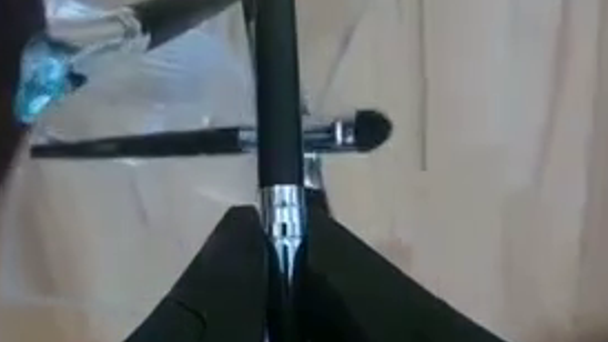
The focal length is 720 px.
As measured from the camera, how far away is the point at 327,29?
0.855 feet

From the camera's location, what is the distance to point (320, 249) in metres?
0.091

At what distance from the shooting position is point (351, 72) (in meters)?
0.273

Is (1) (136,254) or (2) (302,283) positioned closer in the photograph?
(2) (302,283)

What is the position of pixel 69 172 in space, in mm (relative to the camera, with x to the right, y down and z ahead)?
(-83, 0, 248)

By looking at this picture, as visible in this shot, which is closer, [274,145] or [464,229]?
[274,145]

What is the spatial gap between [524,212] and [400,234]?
0.062 metres

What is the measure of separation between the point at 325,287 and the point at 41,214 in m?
0.195

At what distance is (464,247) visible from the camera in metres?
0.337

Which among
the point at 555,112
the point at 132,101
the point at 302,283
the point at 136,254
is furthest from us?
the point at 555,112

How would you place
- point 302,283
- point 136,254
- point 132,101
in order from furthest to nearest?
point 136,254 > point 132,101 > point 302,283

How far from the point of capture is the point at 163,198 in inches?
10.51

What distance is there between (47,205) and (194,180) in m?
0.054

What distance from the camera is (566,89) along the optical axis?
1.035ft

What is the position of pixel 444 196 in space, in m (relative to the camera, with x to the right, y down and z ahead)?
(0.058, 0.010, 0.318)

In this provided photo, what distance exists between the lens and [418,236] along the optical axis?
1.061 feet

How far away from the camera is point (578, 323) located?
39.0 cm

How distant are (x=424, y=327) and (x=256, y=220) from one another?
3.4cm

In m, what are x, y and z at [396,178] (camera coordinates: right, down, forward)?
(0.036, 0.002, 0.304)

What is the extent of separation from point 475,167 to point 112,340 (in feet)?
0.547

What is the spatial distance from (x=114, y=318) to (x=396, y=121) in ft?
0.445

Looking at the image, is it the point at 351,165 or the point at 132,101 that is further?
the point at 351,165

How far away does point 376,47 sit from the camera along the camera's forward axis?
27.2 centimetres
